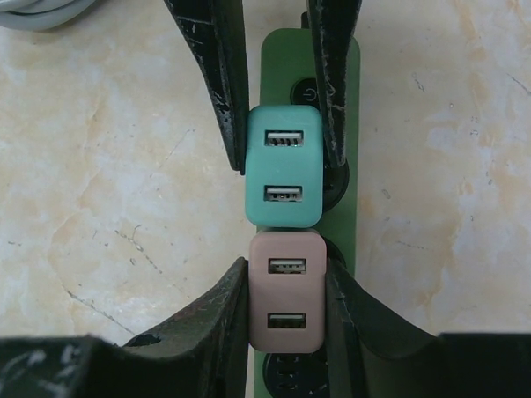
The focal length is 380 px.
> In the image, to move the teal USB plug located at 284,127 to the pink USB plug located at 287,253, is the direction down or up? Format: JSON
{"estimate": "down"}
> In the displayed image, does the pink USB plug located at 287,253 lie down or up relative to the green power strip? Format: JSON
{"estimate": "down"}
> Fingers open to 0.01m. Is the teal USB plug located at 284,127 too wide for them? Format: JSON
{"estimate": true}
